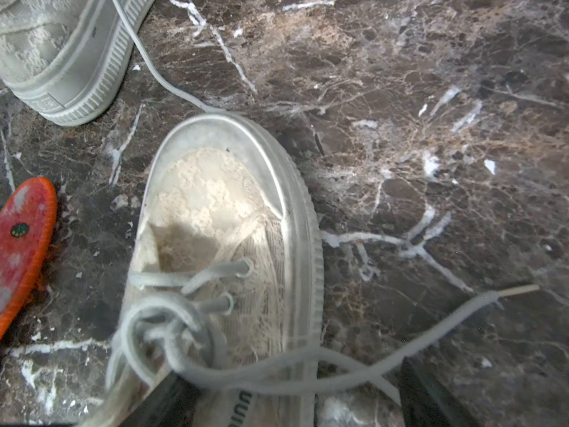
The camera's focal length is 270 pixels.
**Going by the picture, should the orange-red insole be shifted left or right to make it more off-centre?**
left

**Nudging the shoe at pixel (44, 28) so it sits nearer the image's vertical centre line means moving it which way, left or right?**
right

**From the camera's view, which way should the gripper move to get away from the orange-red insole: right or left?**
right

